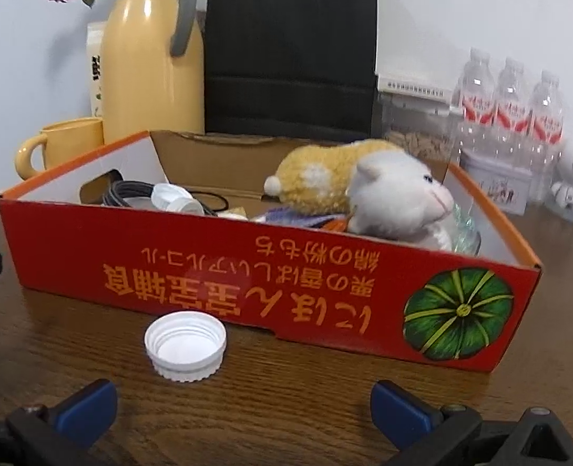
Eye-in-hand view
**Question:** Determine whether pixel column 313, row 42 or pixel column 165, row 324 is closer to the camera.
**Answer:** Looks like pixel column 165, row 324.

**Question:** What distance is there between pixel column 364, row 63 and pixel column 197, row 60? Report lengths in cm. Roughly is fine.
**Answer:** 22 cm or so.

**Question:** What is the Euclidean distance between pixel column 313, row 42 and pixel column 261, row 431? Report lengths in cm. Roughly is fine.
**Answer:** I'd say 50 cm.

**Question:** Depth-wise, pixel column 364, row 63 or pixel column 261, row 431: which comes first?
**Answer:** Pixel column 261, row 431, I think.

**Question:** Which is further off, pixel column 197, row 60 or pixel column 295, row 196?
**Answer:** Pixel column 197, row 60 lies farther out.

